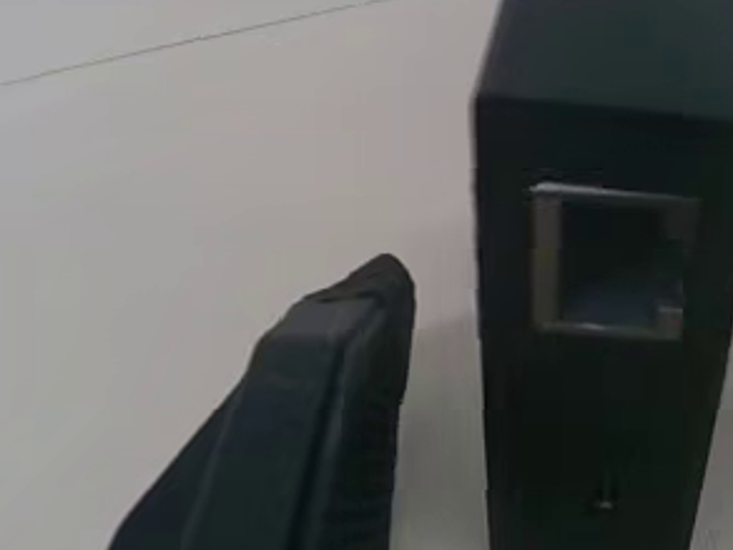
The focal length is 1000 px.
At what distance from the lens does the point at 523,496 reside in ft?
0.289

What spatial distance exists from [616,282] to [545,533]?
36 mm

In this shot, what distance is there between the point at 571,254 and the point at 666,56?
0.016m

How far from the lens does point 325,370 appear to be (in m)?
0.079

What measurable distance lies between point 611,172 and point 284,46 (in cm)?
12.5

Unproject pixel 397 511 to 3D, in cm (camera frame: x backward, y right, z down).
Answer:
(-10.5, 0.4, 2.4)

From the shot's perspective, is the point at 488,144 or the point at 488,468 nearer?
the point at 488,144

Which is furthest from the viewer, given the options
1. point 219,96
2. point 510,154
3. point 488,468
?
point 219,96

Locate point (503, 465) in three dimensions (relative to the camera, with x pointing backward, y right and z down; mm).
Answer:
(-92, 13, 18)

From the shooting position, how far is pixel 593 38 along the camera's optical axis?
0.072 meters

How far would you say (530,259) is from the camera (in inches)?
2.95

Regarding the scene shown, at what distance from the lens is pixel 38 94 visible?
0.601 feet

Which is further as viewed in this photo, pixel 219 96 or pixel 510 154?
pixel 219 96

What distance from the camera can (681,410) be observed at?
8.1cm

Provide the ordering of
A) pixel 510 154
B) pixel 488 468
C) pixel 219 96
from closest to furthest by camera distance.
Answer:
pixel 510 154, pixel 488 468, pixel 219 96

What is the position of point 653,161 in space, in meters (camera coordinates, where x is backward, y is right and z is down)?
(-0.068, 0.020, -0.008)

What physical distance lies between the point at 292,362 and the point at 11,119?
117 mm

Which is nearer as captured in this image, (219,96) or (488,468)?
(488,468)

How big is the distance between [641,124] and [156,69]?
0.134m

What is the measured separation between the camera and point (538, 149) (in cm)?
7.0

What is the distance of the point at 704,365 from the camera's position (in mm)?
77

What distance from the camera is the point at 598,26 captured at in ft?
0.241
